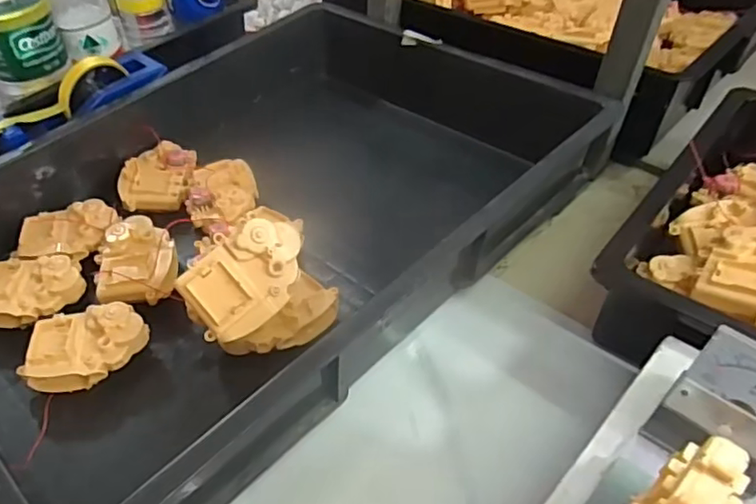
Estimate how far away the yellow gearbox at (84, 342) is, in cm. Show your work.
Endpoints: (17, 368), (150, 333)
Physical span ≈ 11.5 cm
Apparent span = √((150 − 17)² + (368 − 333)²) = 138 px
Focal length ≈ 600 px
Depth = focal length × physical span ÷ apparent span = 600 × 11.5 ÷ 138 = 50.0 cm
